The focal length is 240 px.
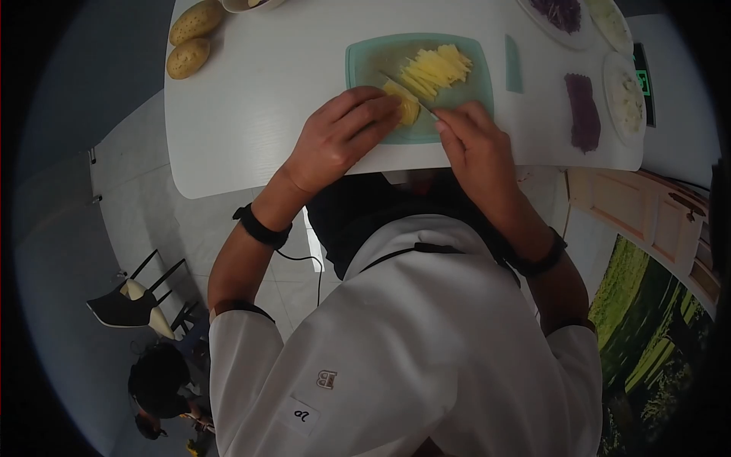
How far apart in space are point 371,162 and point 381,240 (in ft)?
0.459

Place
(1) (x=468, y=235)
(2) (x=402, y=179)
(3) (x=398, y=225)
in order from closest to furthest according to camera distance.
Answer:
(1) (x=468, y=235) → (3) (x=398, y=225) → (2) (x=402, y=179)

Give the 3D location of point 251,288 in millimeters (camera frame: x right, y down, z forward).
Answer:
(-175, 102, 300)

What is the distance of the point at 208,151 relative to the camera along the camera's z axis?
1.352 metres

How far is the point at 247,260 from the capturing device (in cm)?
27.4

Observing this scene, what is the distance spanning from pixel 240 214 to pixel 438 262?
0.840ft

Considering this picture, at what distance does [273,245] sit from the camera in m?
0.297

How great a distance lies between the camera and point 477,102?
223mm

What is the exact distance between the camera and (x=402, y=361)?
17.2cm

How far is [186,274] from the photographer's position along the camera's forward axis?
1254 millimetres

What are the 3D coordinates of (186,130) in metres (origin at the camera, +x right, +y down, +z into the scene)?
(-1.307, -0.620, 1.191)

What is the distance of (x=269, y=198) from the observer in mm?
265

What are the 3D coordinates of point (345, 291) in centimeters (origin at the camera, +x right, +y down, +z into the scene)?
(-3.5, 9.9, 30.7)

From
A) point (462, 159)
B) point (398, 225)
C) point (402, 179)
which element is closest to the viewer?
point (462, 159)

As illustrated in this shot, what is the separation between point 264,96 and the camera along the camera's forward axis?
1.880m

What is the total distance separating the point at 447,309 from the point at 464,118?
0.657ft

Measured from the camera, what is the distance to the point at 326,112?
0.215 m

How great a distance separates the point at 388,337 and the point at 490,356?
0.097m

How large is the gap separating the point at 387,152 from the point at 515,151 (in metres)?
0.181

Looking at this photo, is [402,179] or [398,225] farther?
[402,179]

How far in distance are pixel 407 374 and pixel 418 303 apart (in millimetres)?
82

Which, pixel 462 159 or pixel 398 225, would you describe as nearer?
pixel 462 159
